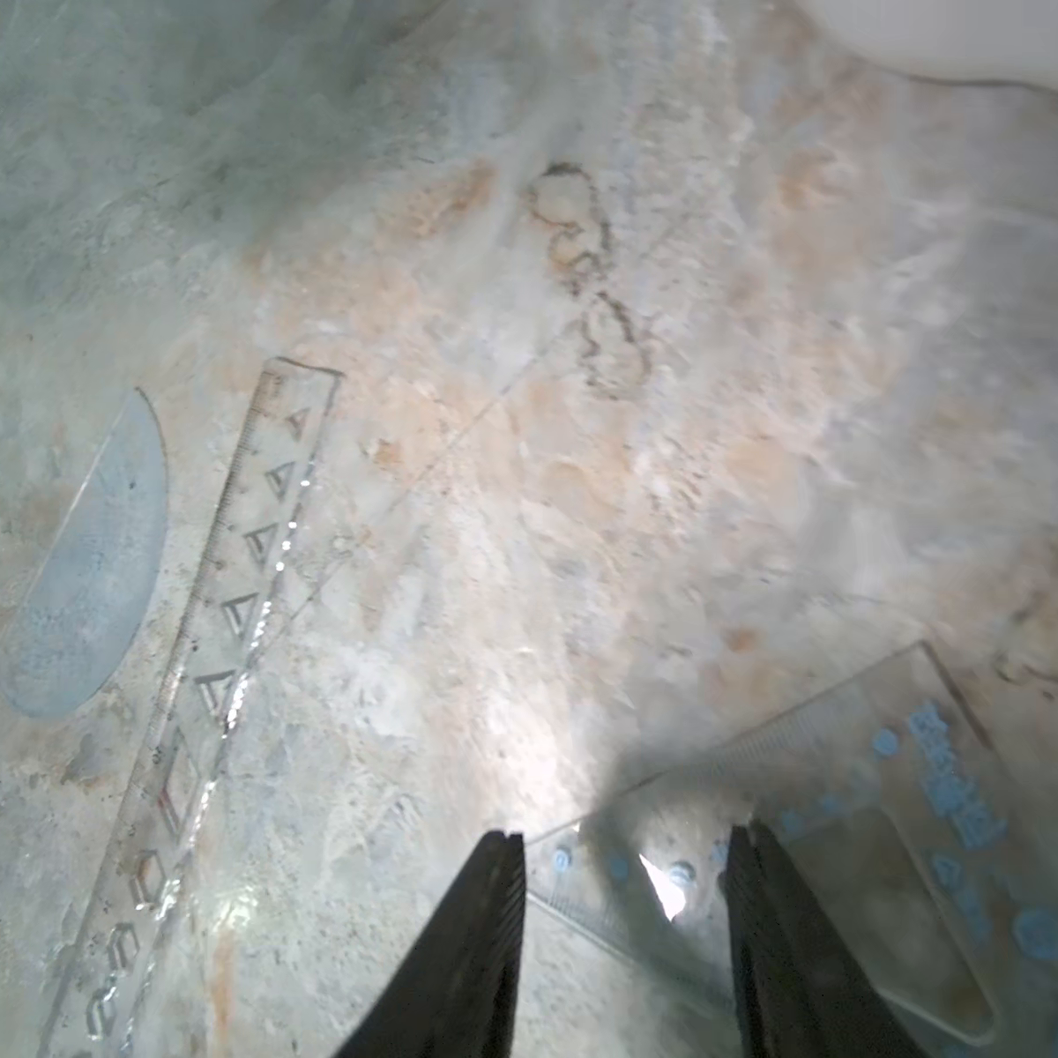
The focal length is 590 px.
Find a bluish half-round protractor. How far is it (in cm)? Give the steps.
Position in the image: (82, 569)
Edge pixels: (28, 714), (163, 450)
Apparent size = √((163 - 28)² + (714 - 450)²) = 297 px
Physical size ≈ 9.6 cm
Distance = focal length · physical size / apparent size = 590 · 9.6 / 297 = 19.1 cm
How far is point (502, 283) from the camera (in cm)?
12.9
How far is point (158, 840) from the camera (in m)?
0.16
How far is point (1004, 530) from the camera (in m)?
0.09
